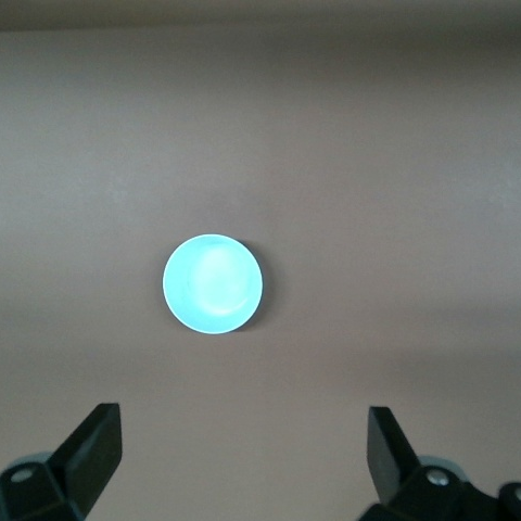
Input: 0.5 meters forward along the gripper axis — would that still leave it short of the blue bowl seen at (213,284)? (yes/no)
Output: no
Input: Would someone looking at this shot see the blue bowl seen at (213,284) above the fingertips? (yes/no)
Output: yes
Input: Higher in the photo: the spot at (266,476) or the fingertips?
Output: the fingertips
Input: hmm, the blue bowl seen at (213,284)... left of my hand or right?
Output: left
